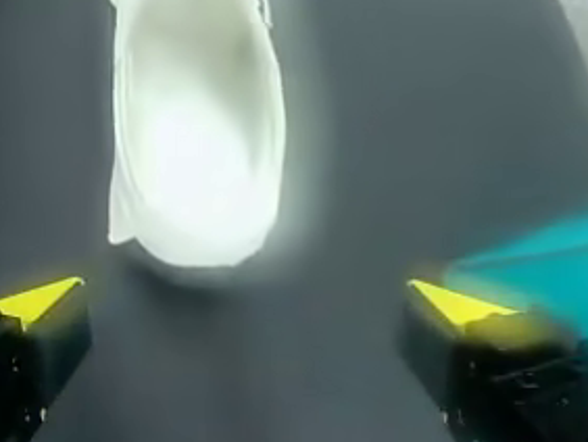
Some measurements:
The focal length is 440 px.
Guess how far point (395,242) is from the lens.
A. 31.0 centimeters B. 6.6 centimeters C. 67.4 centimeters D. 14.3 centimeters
A
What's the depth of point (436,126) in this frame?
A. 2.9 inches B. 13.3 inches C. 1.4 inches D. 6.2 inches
B
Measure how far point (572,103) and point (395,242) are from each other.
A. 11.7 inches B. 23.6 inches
A
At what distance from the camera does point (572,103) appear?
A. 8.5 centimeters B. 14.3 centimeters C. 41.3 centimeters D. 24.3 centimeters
C
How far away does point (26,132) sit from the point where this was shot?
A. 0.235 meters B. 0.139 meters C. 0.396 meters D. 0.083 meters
A
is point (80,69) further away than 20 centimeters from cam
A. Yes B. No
A
